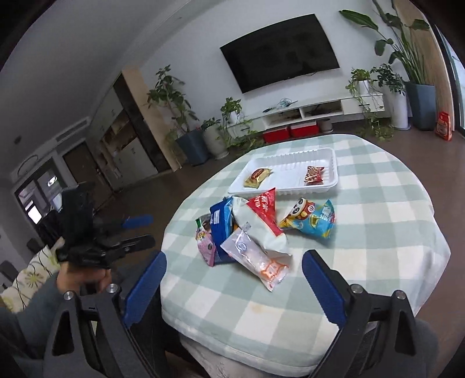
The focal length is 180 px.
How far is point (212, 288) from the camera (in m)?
0.272
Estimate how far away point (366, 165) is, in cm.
34.6
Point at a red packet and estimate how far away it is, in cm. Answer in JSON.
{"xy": [314, 175], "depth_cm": 38.7}
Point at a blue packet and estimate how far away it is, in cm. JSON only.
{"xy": [219, 224], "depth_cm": 30.9}
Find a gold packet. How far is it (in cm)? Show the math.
Pixel: (257, 176)
Opposite edges: (247, 187), (267, 168)
Size in pixels = sqrt((267 - 247)^2 + (187 - 168)^2) = 28 px
True size ≈ 8.0 cm
Distance from the camera = focal length * true size / size in pixels = 180 * 8.0 / 28 = 51.4 cm
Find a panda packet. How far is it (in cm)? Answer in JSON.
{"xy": [311, 217], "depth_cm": 26.2}
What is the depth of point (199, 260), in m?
0.342
